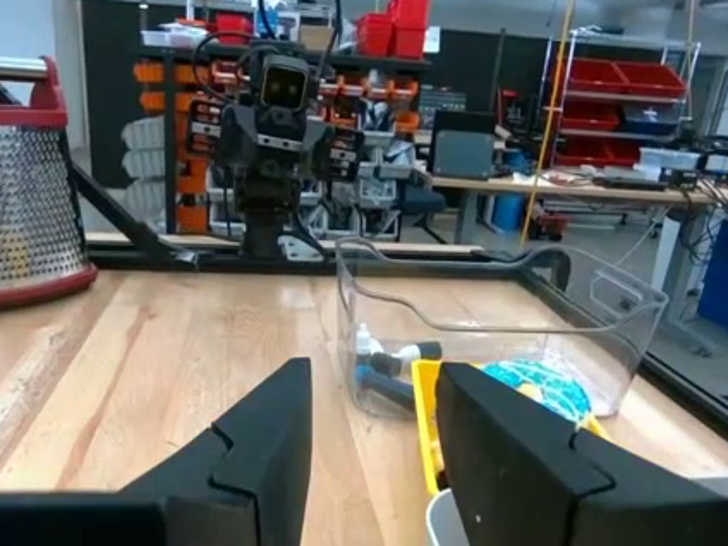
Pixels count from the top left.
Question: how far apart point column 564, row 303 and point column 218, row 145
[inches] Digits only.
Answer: 17.8

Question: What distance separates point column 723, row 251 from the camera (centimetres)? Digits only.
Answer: 300.8

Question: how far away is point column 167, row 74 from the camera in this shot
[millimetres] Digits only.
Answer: 2419

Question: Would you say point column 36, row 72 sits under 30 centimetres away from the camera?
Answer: Nope

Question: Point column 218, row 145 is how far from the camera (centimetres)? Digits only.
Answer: 55.2

